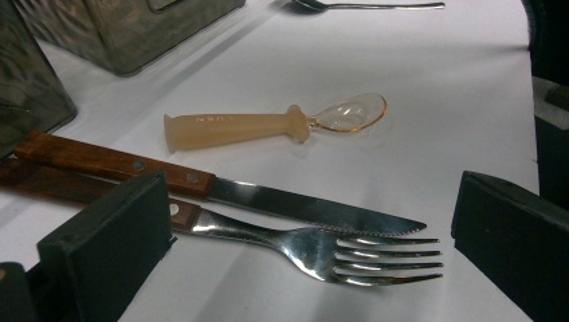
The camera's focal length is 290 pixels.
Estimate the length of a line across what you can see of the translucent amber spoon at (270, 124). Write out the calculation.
Real span ~ 13.9 cm
Edges: (165, 136), (385, 112)
Apparent span = sqrt((385 - 165)**2 + (136 - 112)**2) = 221 px
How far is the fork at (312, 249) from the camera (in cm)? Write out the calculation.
Real span ~ 2.0 cm
Edges: (309, 274), (315, 229)
Apparent span = sqrt((315 - 309)**2 + (274 - 229)**2) = 45 px
Distance = focal length * real span / apparent span = 290 * 2.0 / 45 = 12.9 cm
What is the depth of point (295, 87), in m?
0.205
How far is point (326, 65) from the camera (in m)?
0.226
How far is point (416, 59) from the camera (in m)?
0.243
